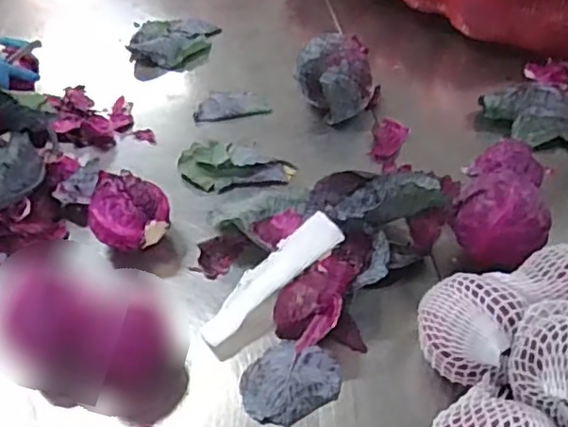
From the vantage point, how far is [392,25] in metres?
1.29

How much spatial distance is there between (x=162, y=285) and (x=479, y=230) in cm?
42.0

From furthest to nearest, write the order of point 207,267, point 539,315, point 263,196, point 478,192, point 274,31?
point 274,31, point 263,196, point 207,267, point 478,192, point 539,315

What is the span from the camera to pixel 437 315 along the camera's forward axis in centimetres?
64.9

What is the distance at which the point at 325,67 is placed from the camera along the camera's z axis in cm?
100.4

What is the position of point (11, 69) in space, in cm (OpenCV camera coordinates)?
(-47.2, -24.9, 103.9)

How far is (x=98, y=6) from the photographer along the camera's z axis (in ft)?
4.69

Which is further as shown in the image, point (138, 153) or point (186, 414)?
point (138, 153)

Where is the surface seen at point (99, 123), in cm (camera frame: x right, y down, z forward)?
(-32.7, -16.0, 106.3)

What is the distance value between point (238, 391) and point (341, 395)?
11.8 centimetres

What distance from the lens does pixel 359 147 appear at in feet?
3.32

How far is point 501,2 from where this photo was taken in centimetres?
113.8

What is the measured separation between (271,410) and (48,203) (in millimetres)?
476

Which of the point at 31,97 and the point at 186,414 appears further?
the point at 31,97

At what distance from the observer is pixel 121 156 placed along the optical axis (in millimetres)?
1032

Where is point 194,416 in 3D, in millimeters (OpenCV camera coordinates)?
(-100, 226, 670)

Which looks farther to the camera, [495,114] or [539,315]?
[495,114]

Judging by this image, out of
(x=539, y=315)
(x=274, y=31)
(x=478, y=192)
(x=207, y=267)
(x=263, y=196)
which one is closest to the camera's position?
(x=539, y=315)

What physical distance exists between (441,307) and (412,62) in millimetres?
764

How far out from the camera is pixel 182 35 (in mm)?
1281

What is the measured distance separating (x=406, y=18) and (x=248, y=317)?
2.756 feet

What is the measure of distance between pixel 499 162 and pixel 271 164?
1.127ft

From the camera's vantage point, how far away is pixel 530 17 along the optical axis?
1117 millimetres
